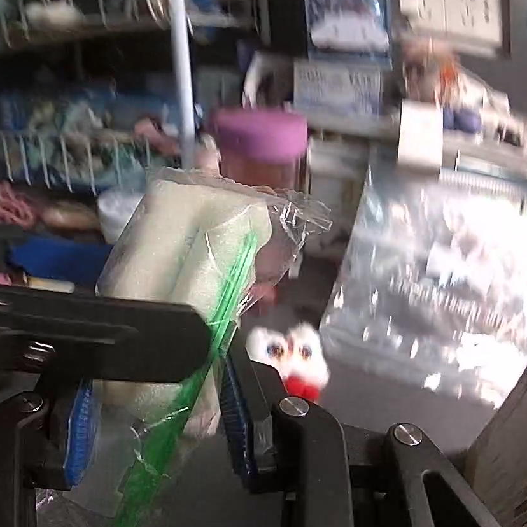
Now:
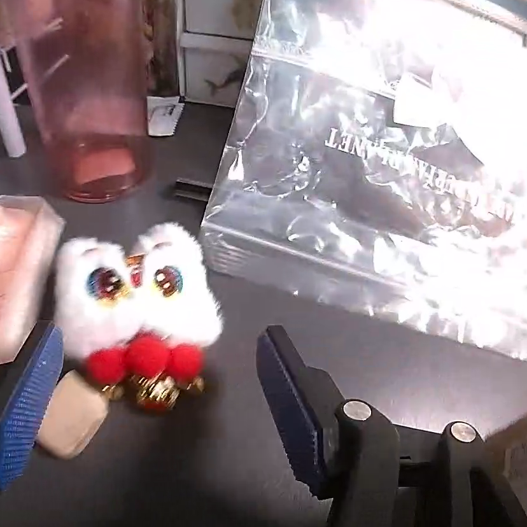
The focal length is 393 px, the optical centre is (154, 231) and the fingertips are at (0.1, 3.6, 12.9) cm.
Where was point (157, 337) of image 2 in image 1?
[299, 379]
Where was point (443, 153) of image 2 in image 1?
[456, 289]
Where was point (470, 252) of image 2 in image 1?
[472, 346]
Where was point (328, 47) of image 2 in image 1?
[394, 227]
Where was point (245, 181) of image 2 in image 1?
[343, 306]
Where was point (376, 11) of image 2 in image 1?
[423, 201]
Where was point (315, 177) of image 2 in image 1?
[380, 304]
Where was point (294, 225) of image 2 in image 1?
[367, 330]
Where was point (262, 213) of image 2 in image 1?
[350, 323]
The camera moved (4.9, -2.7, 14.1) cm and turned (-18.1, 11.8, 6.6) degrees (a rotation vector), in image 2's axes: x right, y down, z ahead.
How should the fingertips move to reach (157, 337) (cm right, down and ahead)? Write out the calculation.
Same point in image 1: (299, 379)
Lens distortion: too large to triangulate
Estimated depth ≈ 12.8 cm
Right of the camera = (x − centre x) × depth ÷ focal length = (157 − 154) × 12.8 ÷ 393 = 0.1 cm
Down from the camera = (y − centre y) × depth ÷ focal length = (337 − 231) × 12.8 ÷ 393 = 3.5 cm
Offset = (right, down, depth) − fingertips = (0.1, 3.5, 12.8) − (0.1, 3.6, 12.9) = (0.0, -0.1, -0.1) cm
Would closing now pinch that exact spot? yes
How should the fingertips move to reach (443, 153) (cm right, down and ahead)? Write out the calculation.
Same point in image 1: (456, 289)
Lens distortion: too large to triangulate
Estimated depth ≈ 14.7 cm
Right of the camera ≈ 13.8 cm
Down from the camera ≈ -3.7 cm
Offset = (right, down, depth) − fingertips = (13.8, -3.7, 14.7) − (0.1, 3.6, 12.9) = (13.7, -7.3, 1.8) cm
Would closing now pinch that exact spot? no
